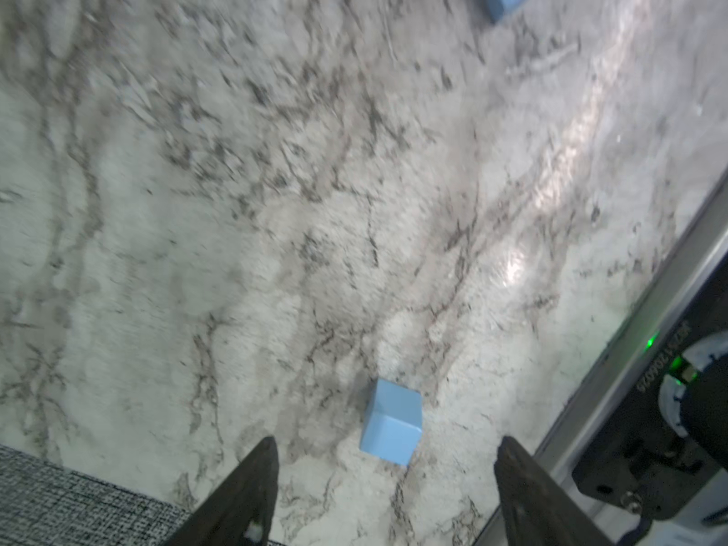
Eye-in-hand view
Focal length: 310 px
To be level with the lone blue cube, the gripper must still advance 5.7 cm.
